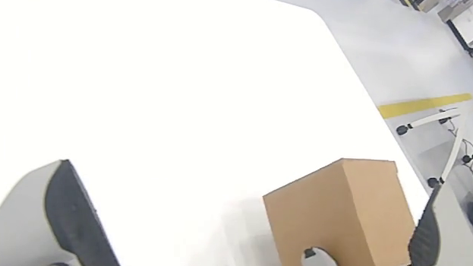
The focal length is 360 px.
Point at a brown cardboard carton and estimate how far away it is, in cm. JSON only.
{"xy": [349, 209], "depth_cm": 23.8}
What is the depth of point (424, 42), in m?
4.01
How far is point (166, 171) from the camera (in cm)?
30.6
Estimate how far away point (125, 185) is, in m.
0.28
